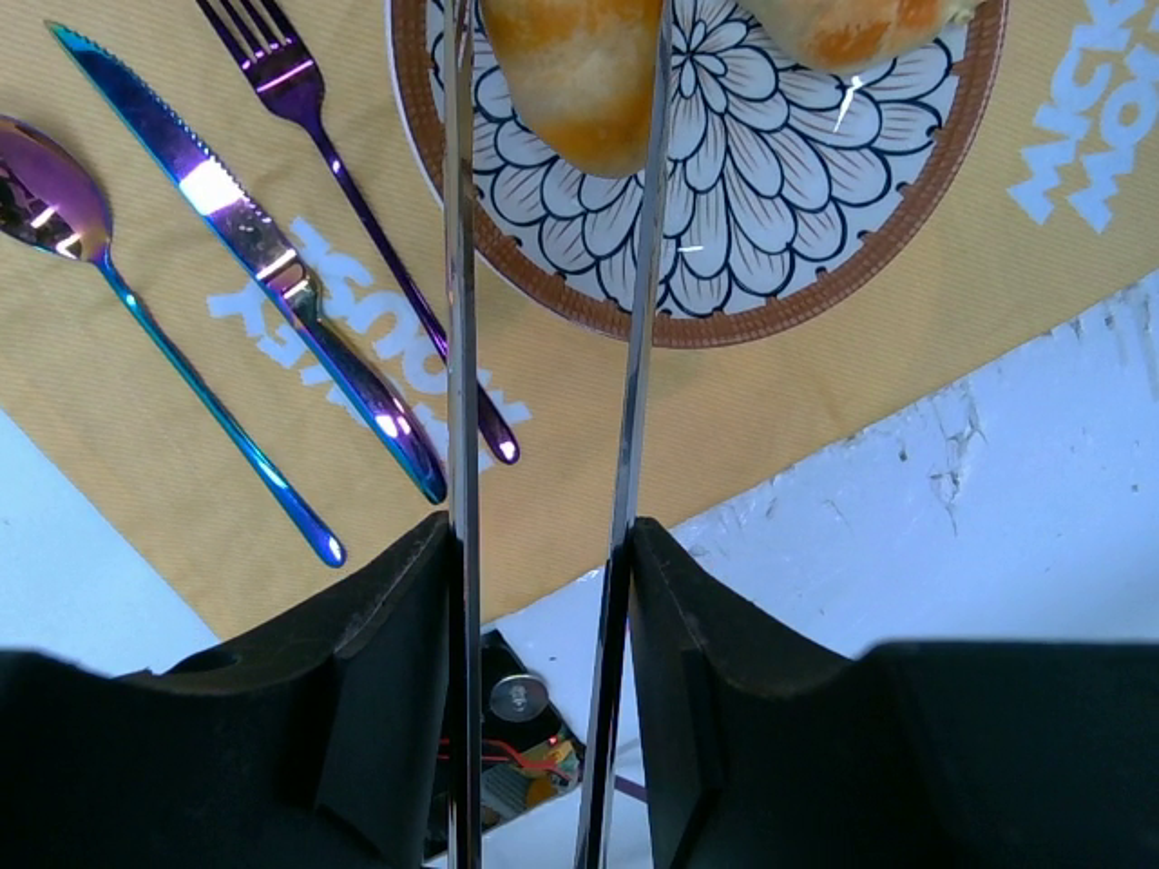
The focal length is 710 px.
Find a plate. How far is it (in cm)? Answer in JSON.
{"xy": [806, 172], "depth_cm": 27.2}
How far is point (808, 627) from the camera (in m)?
0.370
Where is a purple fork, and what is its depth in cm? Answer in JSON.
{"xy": [283, 73], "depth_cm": 24.6}
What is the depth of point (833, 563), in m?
0.357
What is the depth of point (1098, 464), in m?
0.353
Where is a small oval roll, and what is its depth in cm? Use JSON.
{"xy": [576, 58], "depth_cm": 17.8}
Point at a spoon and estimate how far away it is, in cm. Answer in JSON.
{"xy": [55, 209], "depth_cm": 23.8}
